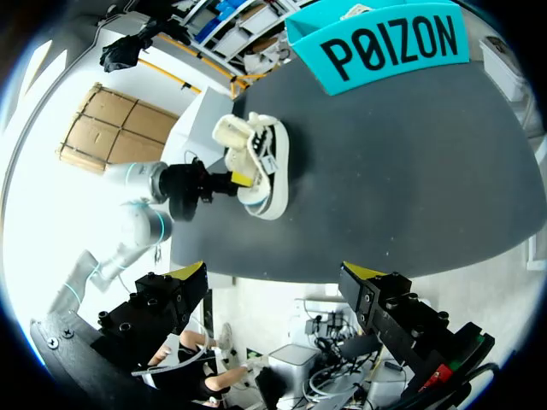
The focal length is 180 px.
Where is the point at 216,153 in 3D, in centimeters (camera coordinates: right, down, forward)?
(-19.2, -16.3, 55.8)

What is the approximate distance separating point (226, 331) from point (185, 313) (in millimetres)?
1746

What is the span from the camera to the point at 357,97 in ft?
0.974

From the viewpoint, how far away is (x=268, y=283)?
1.210m

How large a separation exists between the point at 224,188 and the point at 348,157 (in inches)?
9.40

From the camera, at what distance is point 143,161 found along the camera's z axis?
1.198 meters

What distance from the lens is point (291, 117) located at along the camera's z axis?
40.9cm

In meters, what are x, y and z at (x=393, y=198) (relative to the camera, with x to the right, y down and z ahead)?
(0.171, -0.006, 0.221)

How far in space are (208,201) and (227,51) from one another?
2.357m

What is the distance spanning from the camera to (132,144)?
3.703ft

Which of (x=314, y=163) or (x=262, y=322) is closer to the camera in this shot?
(x=314, y=163)

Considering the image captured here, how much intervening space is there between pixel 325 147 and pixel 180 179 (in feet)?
0.917

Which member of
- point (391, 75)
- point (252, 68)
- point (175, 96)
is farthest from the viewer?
point (252, 68)

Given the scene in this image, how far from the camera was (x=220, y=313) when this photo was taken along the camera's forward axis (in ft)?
4.902

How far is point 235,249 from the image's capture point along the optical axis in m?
0.413

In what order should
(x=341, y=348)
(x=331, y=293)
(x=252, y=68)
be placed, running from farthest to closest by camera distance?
(x=252, y=68)
(x=331, y=293)
(x=341, y=348)

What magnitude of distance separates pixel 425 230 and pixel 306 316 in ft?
3.006

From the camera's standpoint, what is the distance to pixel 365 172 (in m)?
0.260

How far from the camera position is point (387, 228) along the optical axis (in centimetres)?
21.8

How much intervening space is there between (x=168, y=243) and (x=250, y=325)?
914 millimetres

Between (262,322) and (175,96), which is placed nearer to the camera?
(262,322)

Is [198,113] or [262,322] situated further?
[262,322]

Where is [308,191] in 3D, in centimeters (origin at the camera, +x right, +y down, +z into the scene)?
(5.9, -2.0, 32.3)
